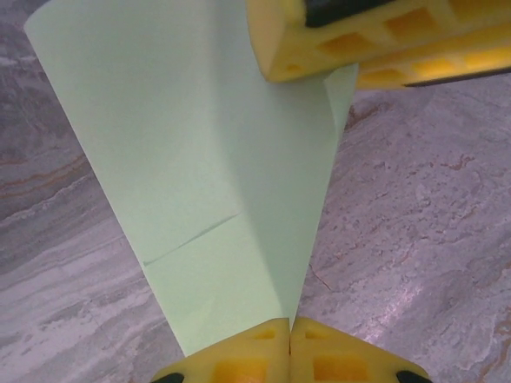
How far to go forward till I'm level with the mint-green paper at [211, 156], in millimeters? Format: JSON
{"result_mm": 45}
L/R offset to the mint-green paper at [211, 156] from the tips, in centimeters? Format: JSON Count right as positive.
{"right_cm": -2.6}
